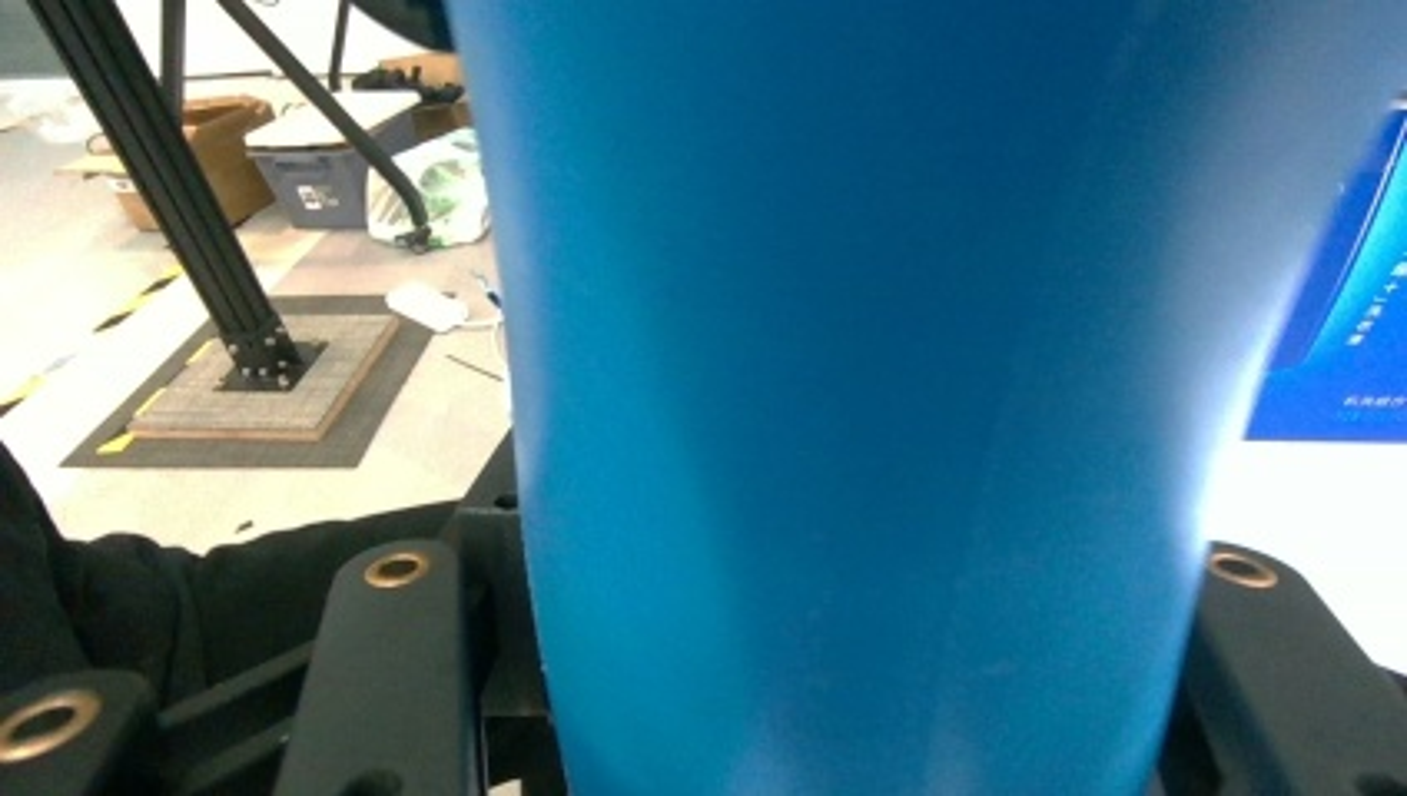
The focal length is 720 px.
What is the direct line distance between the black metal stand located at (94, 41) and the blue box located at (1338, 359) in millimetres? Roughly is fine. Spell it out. One thousand seven hundred nineteen millimetres.
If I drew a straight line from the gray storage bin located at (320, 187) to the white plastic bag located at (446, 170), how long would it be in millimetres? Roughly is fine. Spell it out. Four hundred twenty-eight millimetres.
